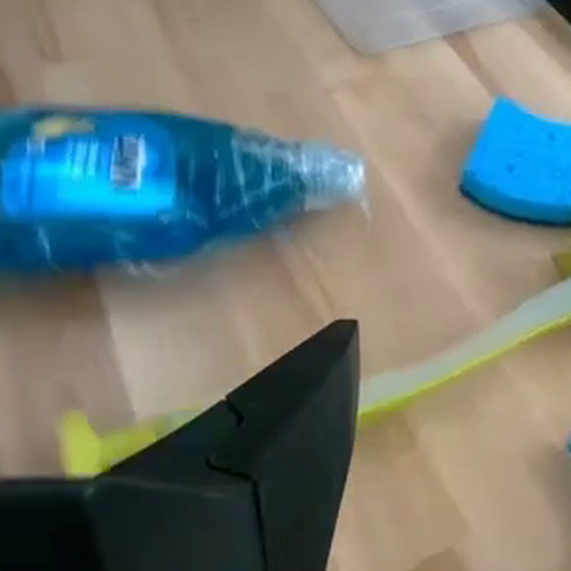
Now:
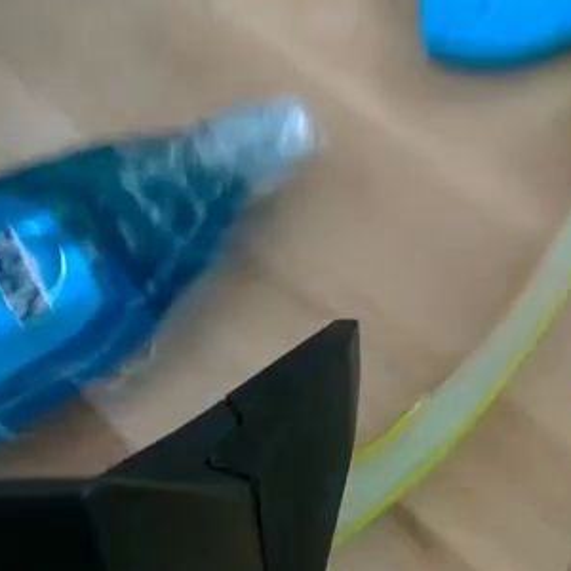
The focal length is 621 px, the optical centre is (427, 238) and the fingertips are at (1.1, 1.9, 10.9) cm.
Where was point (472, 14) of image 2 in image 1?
[502, 169]
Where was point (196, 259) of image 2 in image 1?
[246, 219]
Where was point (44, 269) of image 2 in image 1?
[147, 167]
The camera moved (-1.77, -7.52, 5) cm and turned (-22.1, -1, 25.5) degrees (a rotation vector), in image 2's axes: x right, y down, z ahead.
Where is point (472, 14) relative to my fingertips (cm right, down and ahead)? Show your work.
Match in image 1: (502, 169)
Lens distortion: small
With the camera's turn undone = (502, 169) rotated by (22.1, 1, -25.5) degrees = (424, -124)
Disparity in y = -124 - 14 = -138 px
Pixels from centre = -124 - 238 = -362 px
Depth = (focal length * move down - pixels from centre * move ahead) / disparity = (621 * (-7.52) - (-362) * 5) / (-138) = (-4669.92 - (-1810)) / (-138) = -2859.92 / (-138) = 20.7 cm
Right of the camera = (x - centre x) * depth / focal length = (472 - 427) * 20.7 / 621 = 1.5 cm
Down from the camera = (y - centre y) * depth / focal length = (14 - 238) * 20.7 / 621 = -7.5 cm
Offset = (right, down, depth) - fingertips = (1.5, -7.5, 20.7) - (1.1, 1.9, 10.9) = (0.4, -9.4, 9.8) cm
Between the fingers? no
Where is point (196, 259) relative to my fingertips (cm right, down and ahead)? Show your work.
Match in image 1: (246, 219)
Lens distortion: small
With the camera's turn undone = (246, 219) rotated by (22.1, 1, -25.5) degrees = (202, 60)
Disparity in y = 60 - 259 = -199 px
Pixels from centre = 60 - 238 = -178 px
Depth = (focal length * move down - pixels from centre * move ahead) / disparity = (621 * (-7.52) - (-178) * 5) / (-199) = (-4669.92 - (-890)) / (-199) = -3779.92 / (-199) = 19.0 cm
Right of the camera = (x - centre x) * depth / focal length = (196 - 427) * 19.0 / 621 = -7.1 cm
Down from the camera = (y - centre y) * depth / focal length = (259 - 238) * 19.0 / 621 = 0.6 cm
Offset = (right, down, depth) - fingertips = (-7.1, 0.6, 19.0) - (1.1, 1.9, 10.9) = (-8.2, -1.3, 8.1) cm
Between the fingers? no
